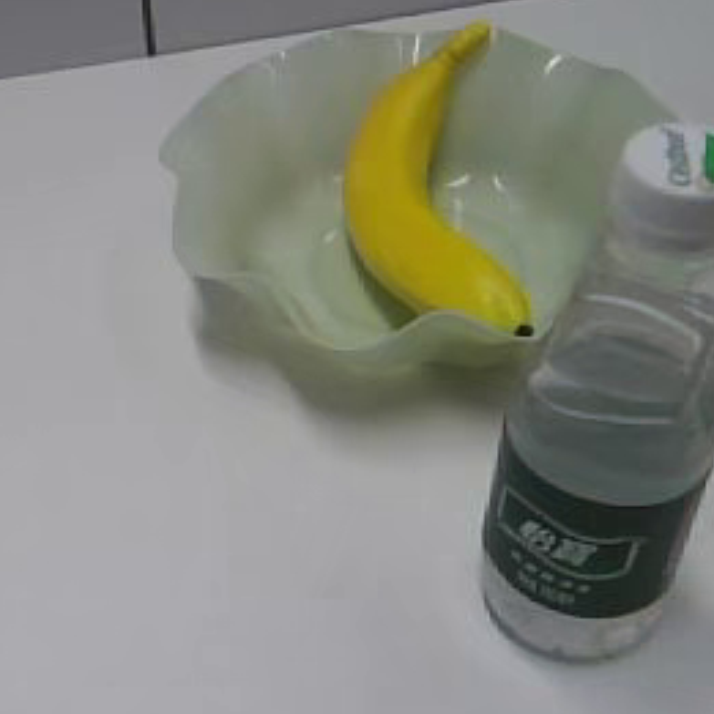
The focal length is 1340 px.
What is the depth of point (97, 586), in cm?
44.9
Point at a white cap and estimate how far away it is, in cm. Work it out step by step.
Pixel: (679, 187)
Opposite edges: (681, 124), (681, 250)
Size in pixels = 250 - 124 = 126 px
Actual size ≈ 2.9 cm
Distance from the camera = focal length · actual size / size in pixels = 1340 · 2.9 / 126 = 30.8 cm
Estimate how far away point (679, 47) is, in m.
0.676
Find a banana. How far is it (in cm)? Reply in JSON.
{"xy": [430, 266], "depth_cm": 49.4}
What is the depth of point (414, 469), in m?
0.479
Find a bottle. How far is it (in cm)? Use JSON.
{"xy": [619, 417], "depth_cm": 33.0}
